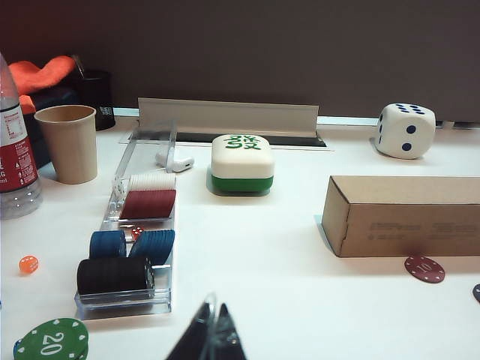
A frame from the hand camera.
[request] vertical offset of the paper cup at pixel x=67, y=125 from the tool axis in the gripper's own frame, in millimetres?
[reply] down: 69 mm
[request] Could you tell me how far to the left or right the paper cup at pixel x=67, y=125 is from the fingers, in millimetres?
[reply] left: 220 mm
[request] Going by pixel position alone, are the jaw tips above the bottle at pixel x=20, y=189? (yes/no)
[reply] no
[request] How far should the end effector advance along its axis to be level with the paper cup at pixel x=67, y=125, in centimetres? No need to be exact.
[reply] 35 cm
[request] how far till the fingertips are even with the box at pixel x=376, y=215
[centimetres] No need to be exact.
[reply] 22 cm
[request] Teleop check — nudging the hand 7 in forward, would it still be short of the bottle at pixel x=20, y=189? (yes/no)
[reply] yes
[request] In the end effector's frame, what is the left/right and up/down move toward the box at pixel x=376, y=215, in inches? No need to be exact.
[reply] right: 5 in; down: 5 in
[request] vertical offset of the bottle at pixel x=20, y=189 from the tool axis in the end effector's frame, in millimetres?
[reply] down: 119 mm
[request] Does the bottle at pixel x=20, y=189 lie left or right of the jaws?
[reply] left
